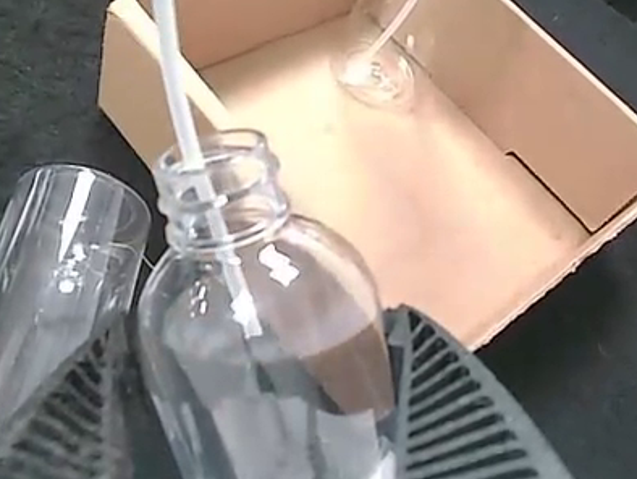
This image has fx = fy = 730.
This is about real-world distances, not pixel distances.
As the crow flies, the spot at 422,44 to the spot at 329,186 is 9 centimeters.
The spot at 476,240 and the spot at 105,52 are 16 centimeters apart.
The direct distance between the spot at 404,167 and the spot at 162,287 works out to 20 centimeters.
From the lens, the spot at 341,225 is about 28 centimeters away.
